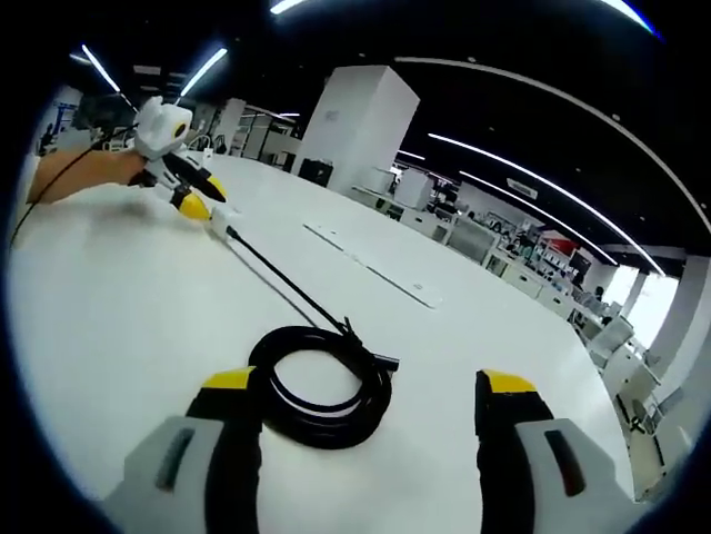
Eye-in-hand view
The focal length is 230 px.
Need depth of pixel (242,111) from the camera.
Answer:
463.3 cm.
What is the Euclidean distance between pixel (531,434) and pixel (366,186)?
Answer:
291.7 cm.
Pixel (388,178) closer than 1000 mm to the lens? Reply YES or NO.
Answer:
NO.
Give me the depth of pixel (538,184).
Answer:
409.3 cm.
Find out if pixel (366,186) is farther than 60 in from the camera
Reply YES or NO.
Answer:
YES.
